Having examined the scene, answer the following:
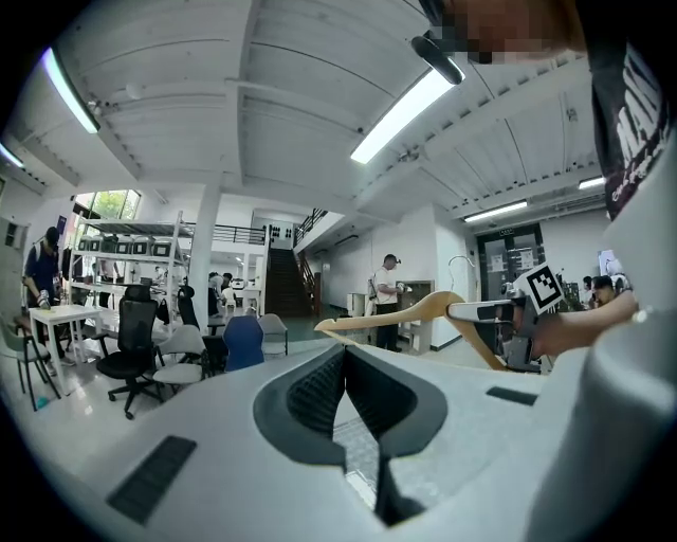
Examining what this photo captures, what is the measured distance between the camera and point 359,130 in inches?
55.48

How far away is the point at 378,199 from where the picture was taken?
2.904 meters

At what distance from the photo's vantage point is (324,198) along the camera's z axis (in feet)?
8.962

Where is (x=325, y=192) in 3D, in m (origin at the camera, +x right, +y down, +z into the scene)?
(-0.271, -1.386, 2.706)

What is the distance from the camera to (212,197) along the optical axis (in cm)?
185.8

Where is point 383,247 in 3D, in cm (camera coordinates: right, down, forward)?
(107.1, -54.1, 386.9)

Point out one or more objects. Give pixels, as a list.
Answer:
- hanger (418, 310)

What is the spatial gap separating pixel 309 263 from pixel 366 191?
347.8cm

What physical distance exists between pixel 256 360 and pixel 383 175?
2.877 metres

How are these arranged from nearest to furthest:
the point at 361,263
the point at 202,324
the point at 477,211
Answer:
the point at 202,324 < the point at 477,211 < the point at 361,263

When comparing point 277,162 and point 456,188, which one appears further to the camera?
point 456,188

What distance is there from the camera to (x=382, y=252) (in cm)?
389.4

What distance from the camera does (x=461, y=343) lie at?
105.39 inches

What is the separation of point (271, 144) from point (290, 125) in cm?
39.3

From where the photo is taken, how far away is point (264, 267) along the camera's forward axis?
150.61 inches

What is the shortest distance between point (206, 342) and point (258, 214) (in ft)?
22.866

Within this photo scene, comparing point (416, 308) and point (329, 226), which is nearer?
point (416, 308)

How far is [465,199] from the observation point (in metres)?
2.511
